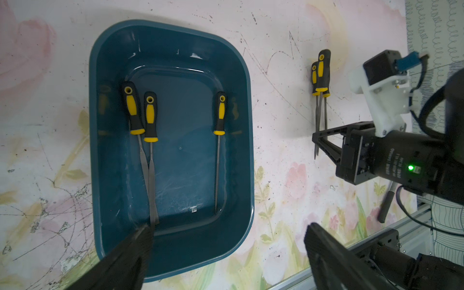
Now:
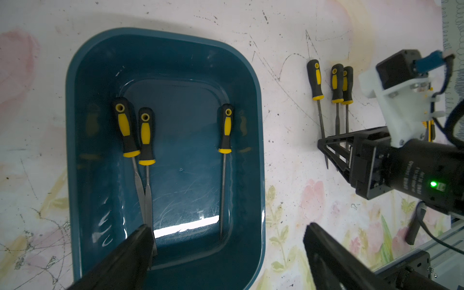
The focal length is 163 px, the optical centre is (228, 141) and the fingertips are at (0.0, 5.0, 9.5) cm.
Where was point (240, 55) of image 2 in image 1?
[233, 48]
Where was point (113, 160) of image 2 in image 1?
[120, 137]
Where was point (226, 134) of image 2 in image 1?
[220, 118]
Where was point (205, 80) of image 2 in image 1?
[202, 70]
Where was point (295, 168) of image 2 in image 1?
[281, 151]
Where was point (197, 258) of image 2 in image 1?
[194, 227]
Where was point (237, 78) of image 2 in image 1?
[230, 69]
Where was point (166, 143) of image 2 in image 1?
[167, 124]
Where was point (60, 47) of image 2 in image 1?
[74, 36]
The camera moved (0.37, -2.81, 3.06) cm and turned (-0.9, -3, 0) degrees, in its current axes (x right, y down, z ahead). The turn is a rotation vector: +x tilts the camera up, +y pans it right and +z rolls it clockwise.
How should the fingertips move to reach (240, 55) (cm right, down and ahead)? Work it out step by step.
In image 1: (233, 48)
Lens distortion: small, but non-square pixels can throw off triangulation
Estimated depth ≈ 16.4 cm
Right of the camera ≈ 1.2 cm
Down from the camera ≈ -8.0 cm
Offset = (right, down, depth) - fingertips = (1.2, -8.0, 16.4) - (0.0, 5.0, 9.5) = (1.2, -13.0, 6.9) cm
Between the fingers? no
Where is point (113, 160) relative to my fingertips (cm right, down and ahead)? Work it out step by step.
In image 1: (120, 137)
Lens distortion: small
Corrected for the turn = (120, 137) rotated by (0.9, 3, 0) degrees = (132, 135)
Parallax in y = 135 - 160 = -25 px
Pixels from centre = 135 - 141 = -6 px
Depth = (focal length * move down - pixels from centre * move ahead) / parallax = (163 * (-2.81) - (-6) * 3.06) / (-25) = (-458.03 - (-18.36)) / (-25) = -439.67 / (-25) = 17.6 cm
Right of the camera = (x - centre x) * depth / focal length = (113 - 228) * 17.6 / 163 = -12.4 cm
Down from the camera = (y - centre y) * depth / focal length = (160 - 141) * 17.6 / 163 = 2.1 cm
Offset = (right, down, depth) - fingertips = (-12.4, 2.1, 17.6) - (0.0, 5.0, 9.5) = (-12.4, -2.9, 8.1) cm
Between the fingers? no
